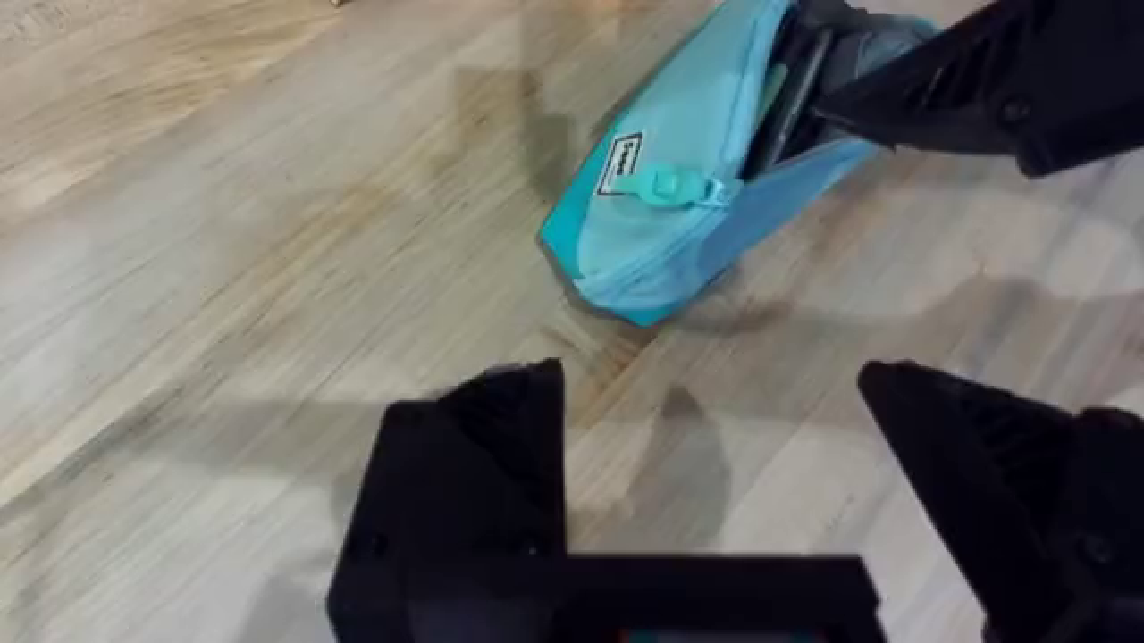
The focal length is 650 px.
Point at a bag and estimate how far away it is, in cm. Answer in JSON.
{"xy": [656, 217], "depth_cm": 27.7}
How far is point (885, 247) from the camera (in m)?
0.397
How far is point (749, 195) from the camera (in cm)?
26.4
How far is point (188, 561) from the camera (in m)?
0.264
